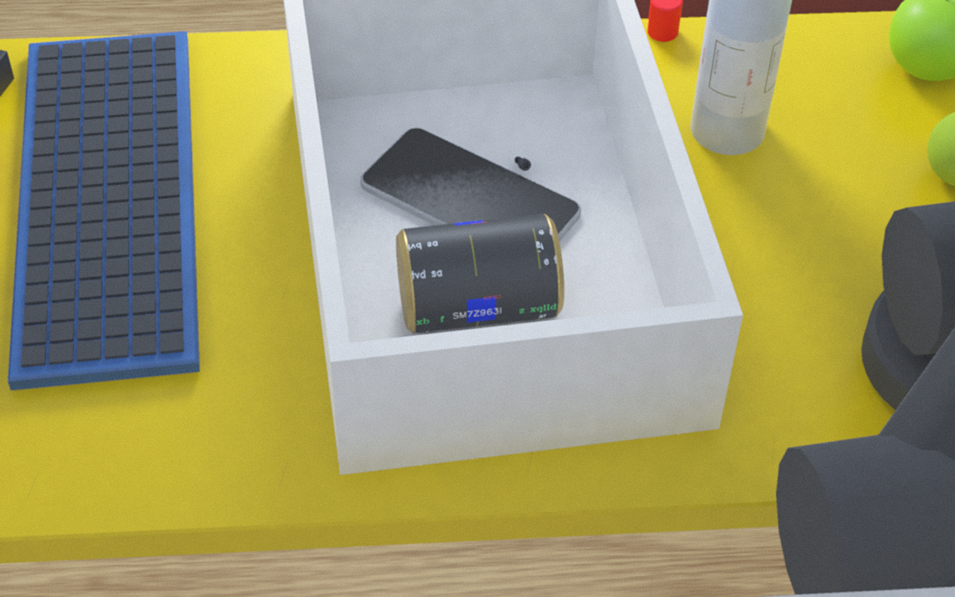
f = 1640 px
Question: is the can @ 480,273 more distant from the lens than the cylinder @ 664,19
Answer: no

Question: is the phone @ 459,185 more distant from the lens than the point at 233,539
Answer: yes

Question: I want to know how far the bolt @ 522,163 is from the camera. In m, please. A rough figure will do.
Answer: 1.3 m

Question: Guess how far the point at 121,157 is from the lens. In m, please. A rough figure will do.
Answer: 1.3 m

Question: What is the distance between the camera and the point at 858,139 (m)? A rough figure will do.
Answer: 1.3 m

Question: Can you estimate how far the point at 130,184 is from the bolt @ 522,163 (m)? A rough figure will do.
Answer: 0.3 m

